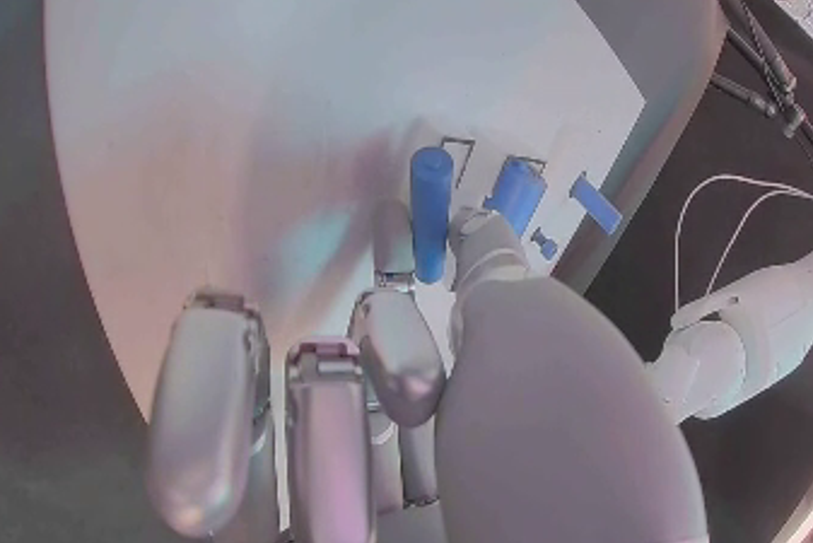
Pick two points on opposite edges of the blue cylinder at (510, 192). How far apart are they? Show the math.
Physical span ~ 2.3 cm
Edges: (494, 184), (537, 206)
Apparent span = sqrt((537 - 494)**2 + (206 - 184)**2) = 48 px
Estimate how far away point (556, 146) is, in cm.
19.7
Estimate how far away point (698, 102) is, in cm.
52.5
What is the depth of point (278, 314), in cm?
12.0
